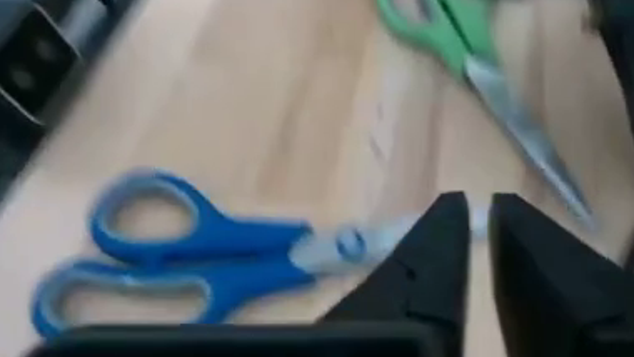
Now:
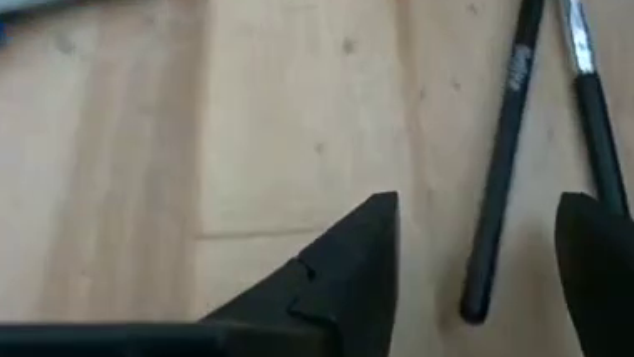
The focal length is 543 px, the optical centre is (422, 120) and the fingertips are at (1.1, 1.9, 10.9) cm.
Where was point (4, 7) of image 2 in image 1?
[318, 269]
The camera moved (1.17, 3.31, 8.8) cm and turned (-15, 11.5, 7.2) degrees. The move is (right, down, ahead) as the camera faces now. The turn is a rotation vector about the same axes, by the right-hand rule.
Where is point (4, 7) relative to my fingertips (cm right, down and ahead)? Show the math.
In image 1: (318, 269)
Lens distortion: small
With the camera's turn undone = (318, 269) rotated by (15, -11.5, -7.2) degrees = (217, 146)
Disparity in x = 217 - 4 = 213 px
Pixels from centre = 217 - 422 = -205 px
Depth = (focal length * move right - pixels from centre * move ahead) / disparity = (543 * 1.17 - (-205) * 8.8) / 213 = (635.31 - (-1804)) / 213 = 2439.31 / 213 = 11.5 cm
Right of the camera = (x - centre x) * depth / focal length = (4 - 422) * 11.5 / 543 = -8.9 cm
Down from the camera = (y - centre y) * depth / focal length = (7 - 120) * 11.5 / 543 = -2.4 cm
From the fingertips = (right, down, depth) - fingertips = (-8.9, -2.4, 11.5) - (1.1, 1.9, 10.9) = (-10.0, -4.3, 0.6) cm
Is that point where the fingertips would close? no
